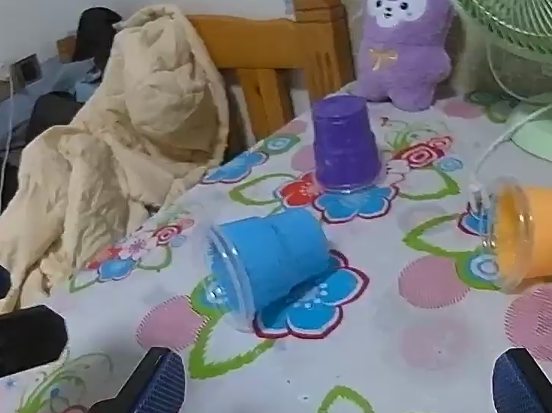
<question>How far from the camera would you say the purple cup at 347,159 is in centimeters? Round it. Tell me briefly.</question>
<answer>43 centimetres.</answer>
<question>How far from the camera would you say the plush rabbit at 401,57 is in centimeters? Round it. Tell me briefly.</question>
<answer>55 centimetres.</answer>
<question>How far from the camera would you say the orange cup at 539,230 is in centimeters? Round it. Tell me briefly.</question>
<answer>28 centimetres.</answer>
